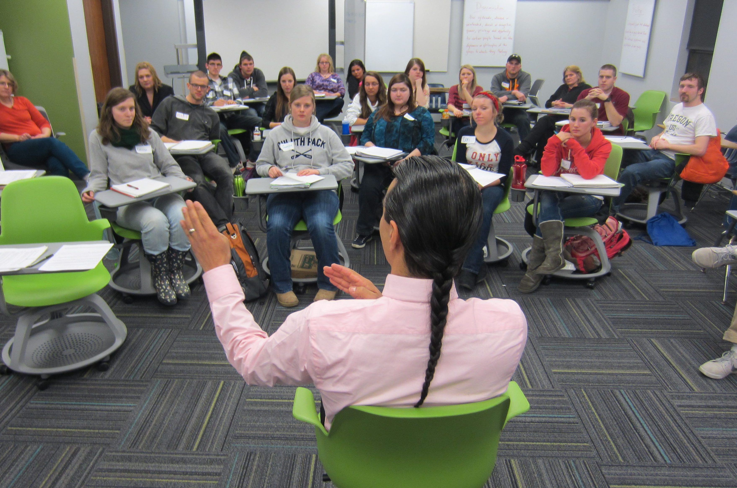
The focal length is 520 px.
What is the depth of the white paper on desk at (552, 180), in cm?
309.4
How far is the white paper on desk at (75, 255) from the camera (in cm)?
201.4
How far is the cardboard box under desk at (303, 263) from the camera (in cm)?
340.0
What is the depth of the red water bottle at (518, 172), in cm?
342.0
